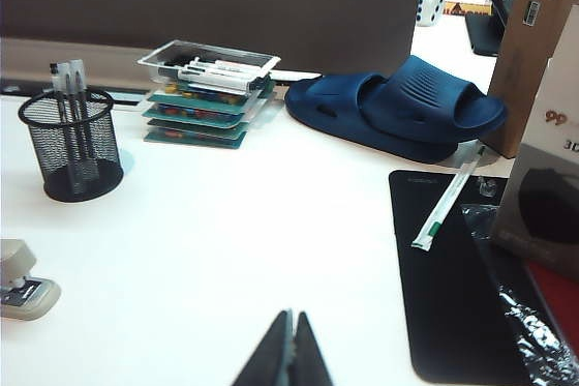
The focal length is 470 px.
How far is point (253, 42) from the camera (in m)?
0.80
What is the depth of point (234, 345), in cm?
38.0
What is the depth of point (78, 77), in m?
0.53
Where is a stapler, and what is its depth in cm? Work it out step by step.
Position in the image: (28, 296)
Edges: (29, 249), (29, 319)
Size in pixels = 319 - 249 = 70 px
True size ≈ 5.7 cm
Distance from the camera = focal length * true size / size in pixels = 470 * 5.7 / 70 = 38.3 cm
